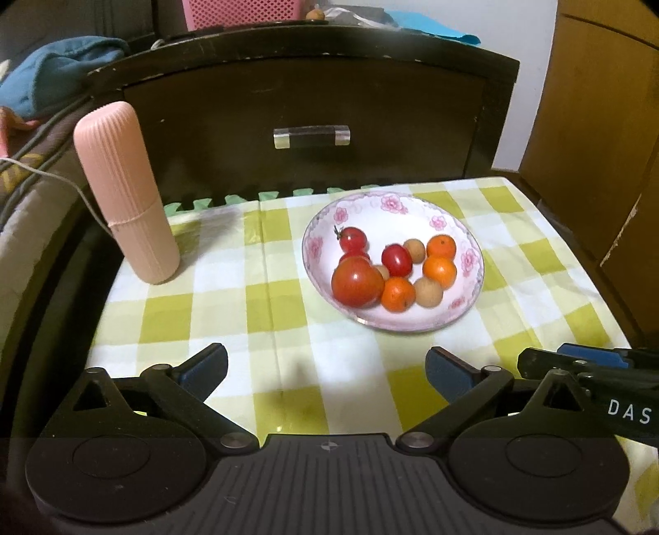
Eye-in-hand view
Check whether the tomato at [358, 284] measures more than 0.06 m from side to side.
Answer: no
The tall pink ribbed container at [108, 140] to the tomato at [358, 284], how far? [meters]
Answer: Best guess: 0.230 m.
